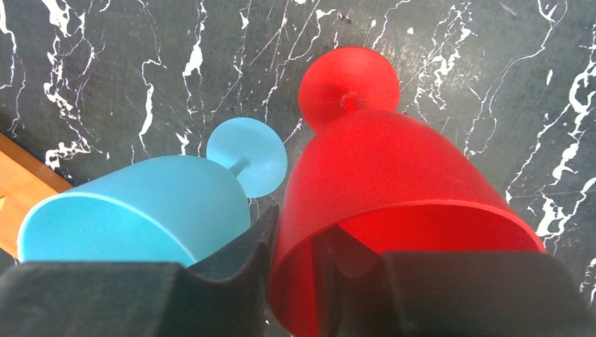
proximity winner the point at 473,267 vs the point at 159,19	the point at 473,267
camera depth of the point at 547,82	21 centimeters
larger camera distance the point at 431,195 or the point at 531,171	the point at 531,171
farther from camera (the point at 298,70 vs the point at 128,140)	the point at 128,140
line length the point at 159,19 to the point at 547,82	30 centimeters
